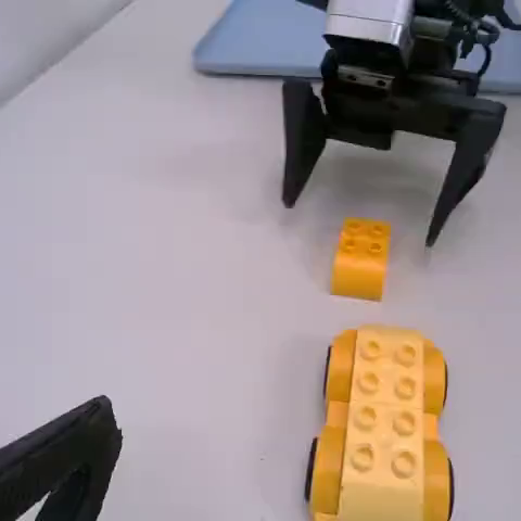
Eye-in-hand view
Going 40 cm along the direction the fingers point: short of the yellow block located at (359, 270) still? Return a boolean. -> false
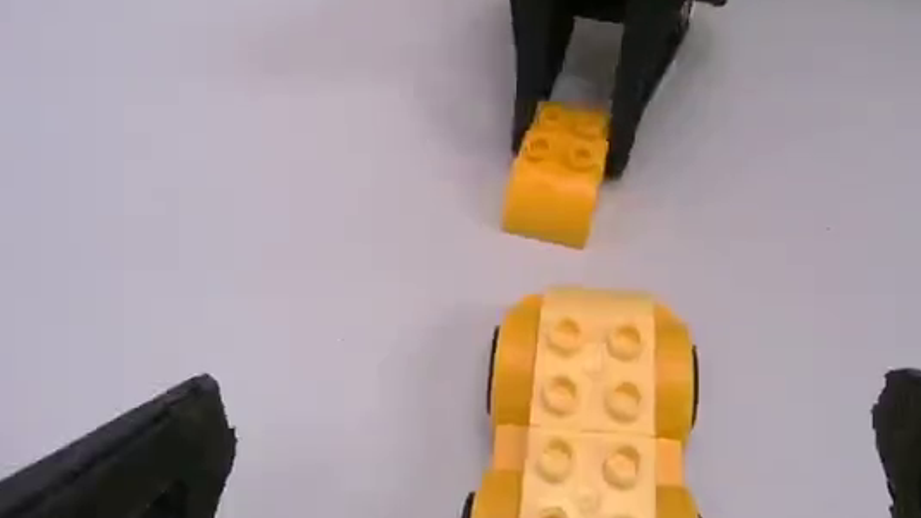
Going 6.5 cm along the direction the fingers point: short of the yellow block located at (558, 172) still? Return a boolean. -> true
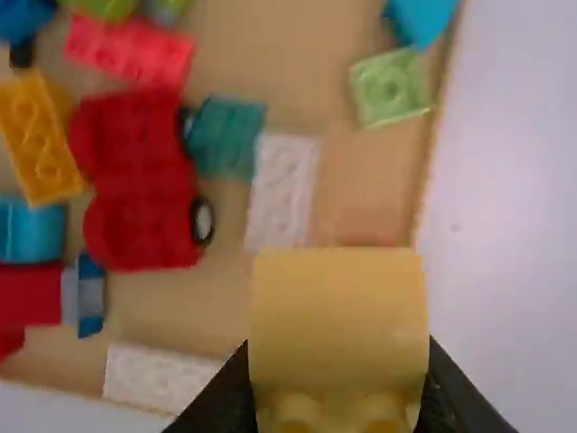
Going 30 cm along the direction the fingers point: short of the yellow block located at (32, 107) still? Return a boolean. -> false
